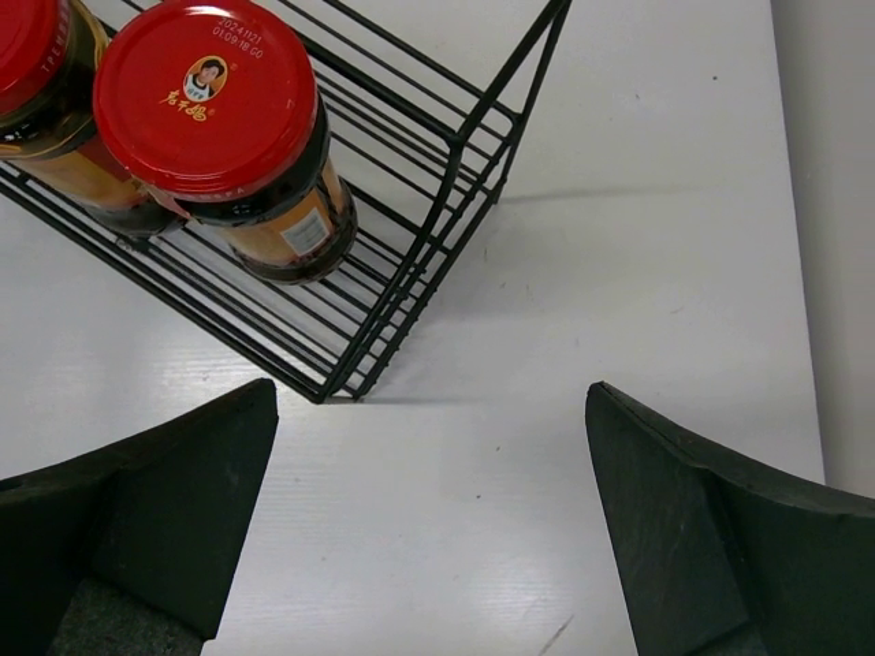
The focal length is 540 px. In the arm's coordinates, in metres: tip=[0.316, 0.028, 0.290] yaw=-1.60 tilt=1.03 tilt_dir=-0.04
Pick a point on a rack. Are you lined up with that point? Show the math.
Rack: pixel (412, 183)
Where the gripper would land, going straight down: (436, 402)
Offset right in the image ~ -0.022 m
Offset up in the image ~ 0.177 m
Image right, in the arm's axes = (cos(yaw), sin(yaw)) = (cos(-1.60), sin(-1.60)) = (-0.029, -1.000)
Image up, in the arm's axes = (-sin(yaw), cos(yaw)) = (1.000, -0.029)
Move = offset right * image right + offset up * image up = -0.022 * (-0.029, -1.000) + 0.177 * (1.000, -0.029) = (0.178, 0.017) m
New position = tip + move = (0.316, 0.028) + (0.178, 0.017) = (0.494, 0.045) m
Distance to move = sqrt(0.178**2 + 0.017**2) = 0.179 m
Lined up (within 0.02 m)? 0.179 >= 0.02, so no
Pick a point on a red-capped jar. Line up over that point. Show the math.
Red-capped jar: pixel (211, 112)
Where the gripper would land, going straight down: (436, 402)
Offset right in the image ~ -0.066 m
Offset up in the image ~ 0.082 m
Image right, in the arm's axes = (cos(yaw), sin(yaw)) = (cos(-1.60), sin(-1.60)) = (-0.029, -1.000)
Image up, in the arm's axes = (-sin(yaw), cos(yaw)) = (1.000, -0.029)
Move = offset right * image right + offset up * image up = -0.066 * (-0.029, -1.000) + 0.082 * (1.000, -0.029) = (0.084, 0.064) m
New position = tip + move = (0.316, 0.028) + (0.084, 0.064) = (0.400, 0.092) m
Distance to move = sqrt(0.084**2 + 0.064**2) = 0.106 m
Lined up before the move (within 0.02 m)? 0.106 >= 0.02, so no
